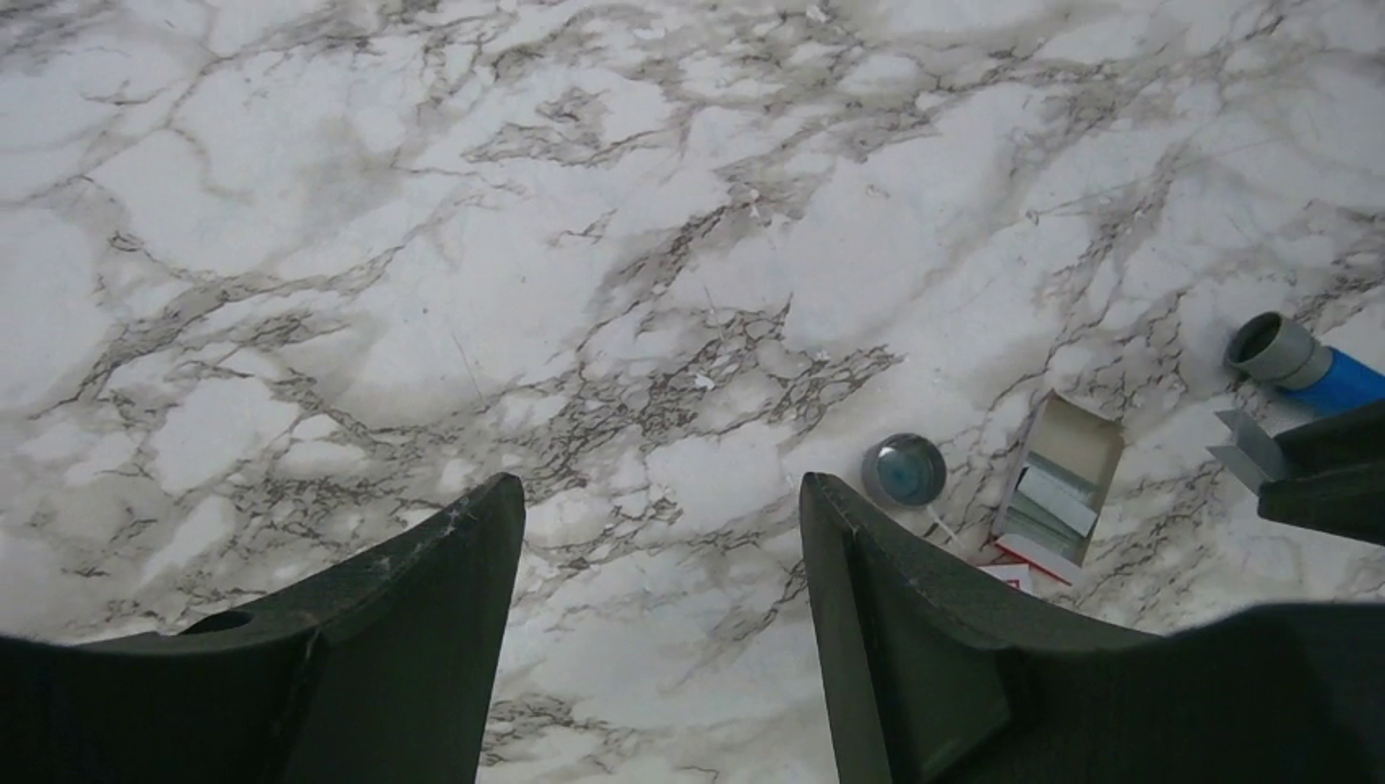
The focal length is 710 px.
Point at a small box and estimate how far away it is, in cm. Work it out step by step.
Position in the image: (1075, 440)
Opposite edges: (1013, 472), (1103, 502)
Size in the image = sqrt((1103 - 1013)^2 + (502 - 472)^2) = 95 px
Actual size ≈ 4.2 cm
Depth = focal length * actual size / size in the image = 710 * 4.2 / 95 = 31.4 cm
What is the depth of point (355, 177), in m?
0.32
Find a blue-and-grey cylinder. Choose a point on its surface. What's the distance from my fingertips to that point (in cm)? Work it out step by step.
Where the fingertips would meet: at (664, 490), depth ≈ 14.9 cm
Blue-and-grey cylinder: at (1276, 351), depth ≈ 31.4 cm
Ahead = object depth - fingertip depth = 31.4 - 14.9 = 16.5 cm
Right of the fingertips ≈ 26.6 cm
Down from the fingertips ≈ -4.0 cm
Total distance = sqrt(ahead^2 + right^2 + down^2) = sqrt(16.5^2 + 26.6^2 + (-4.0)^2) = 31.6 cm
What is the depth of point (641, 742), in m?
0.28
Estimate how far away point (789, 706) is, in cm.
28.5
